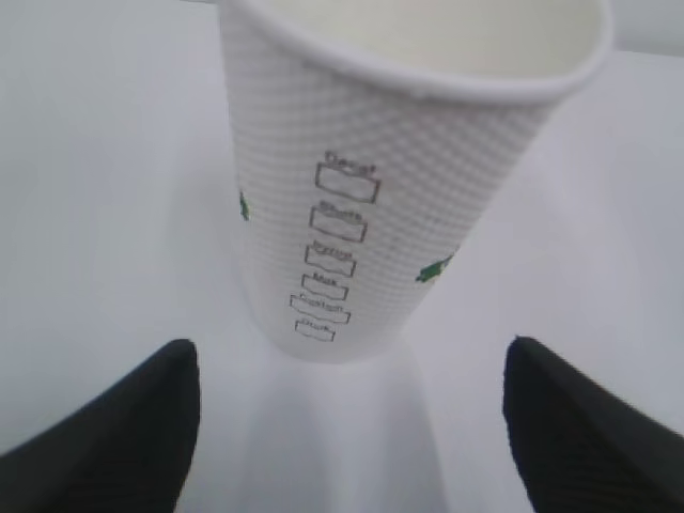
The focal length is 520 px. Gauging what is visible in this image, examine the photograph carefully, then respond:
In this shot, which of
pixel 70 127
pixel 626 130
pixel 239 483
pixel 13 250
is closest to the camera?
pixel 239 483

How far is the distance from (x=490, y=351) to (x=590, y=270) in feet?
0.22

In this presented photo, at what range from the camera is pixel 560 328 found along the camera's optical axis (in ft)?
0.64

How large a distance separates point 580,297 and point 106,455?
184mm

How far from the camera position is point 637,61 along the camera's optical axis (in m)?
0.36

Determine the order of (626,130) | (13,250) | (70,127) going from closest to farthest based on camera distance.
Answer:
(13,250)
(70,127)
(626,130)

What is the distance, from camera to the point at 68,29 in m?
0.28

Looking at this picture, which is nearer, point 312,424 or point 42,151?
point 312,424

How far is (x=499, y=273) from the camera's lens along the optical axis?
0.21 meters

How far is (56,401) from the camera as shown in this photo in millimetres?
149

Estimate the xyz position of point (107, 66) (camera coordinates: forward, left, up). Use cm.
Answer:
(26.4, 11.7, 8.6)

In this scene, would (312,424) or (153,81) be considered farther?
(153,81)

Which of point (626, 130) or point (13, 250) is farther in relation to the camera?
point (626, 130)

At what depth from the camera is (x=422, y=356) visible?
179mm

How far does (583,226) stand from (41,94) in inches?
9.93

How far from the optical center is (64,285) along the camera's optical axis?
17.5cm

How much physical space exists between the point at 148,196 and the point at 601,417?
7.06 inches

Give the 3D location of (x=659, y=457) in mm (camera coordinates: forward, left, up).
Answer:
(71, -42, -29)

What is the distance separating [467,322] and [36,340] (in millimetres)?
141

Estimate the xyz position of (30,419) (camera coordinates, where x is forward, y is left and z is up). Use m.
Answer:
(0.144, 0.085, -0.049)

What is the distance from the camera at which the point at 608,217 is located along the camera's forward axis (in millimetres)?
245

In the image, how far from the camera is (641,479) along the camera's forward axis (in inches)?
2.67

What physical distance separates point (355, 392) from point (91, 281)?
0.10 m
